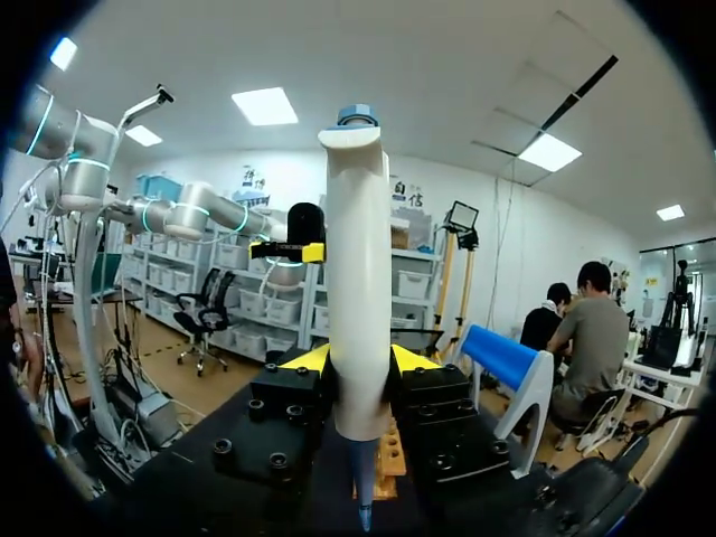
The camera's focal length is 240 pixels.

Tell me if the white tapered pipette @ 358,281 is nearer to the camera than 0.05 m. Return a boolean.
False
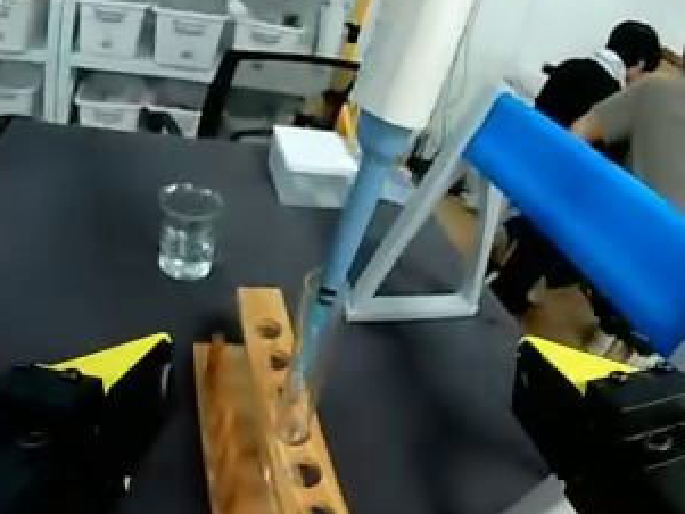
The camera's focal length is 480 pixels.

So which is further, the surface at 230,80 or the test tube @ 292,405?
The surface at 230,80 is the more distant one.
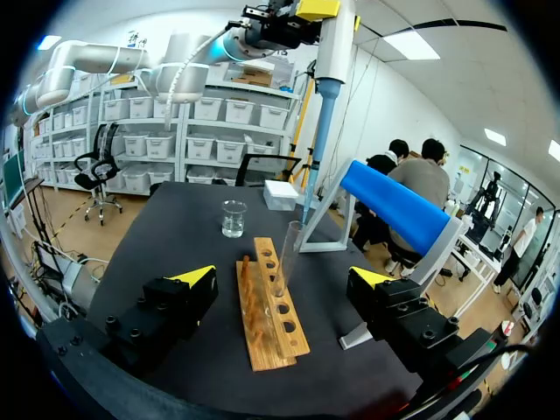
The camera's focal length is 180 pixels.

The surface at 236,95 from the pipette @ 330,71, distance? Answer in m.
Best guess: 2.2 m.
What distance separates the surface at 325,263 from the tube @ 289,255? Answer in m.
My estimate is 0.3 m.
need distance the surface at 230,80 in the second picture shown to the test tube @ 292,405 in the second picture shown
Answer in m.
~1.0 m
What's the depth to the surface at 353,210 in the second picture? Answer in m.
I'd estimate 0.2 m.
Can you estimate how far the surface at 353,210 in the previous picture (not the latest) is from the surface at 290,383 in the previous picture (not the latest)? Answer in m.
Roughly 0.1 m in a straight line.
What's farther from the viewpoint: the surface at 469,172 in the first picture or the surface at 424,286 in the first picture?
The surface at 469,172 in the first picture is the farther one.
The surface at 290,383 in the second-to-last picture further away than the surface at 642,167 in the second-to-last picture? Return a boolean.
False
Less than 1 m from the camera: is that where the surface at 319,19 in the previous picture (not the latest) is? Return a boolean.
False
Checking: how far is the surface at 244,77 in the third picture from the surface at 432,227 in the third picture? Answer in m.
Around 2.1 m.
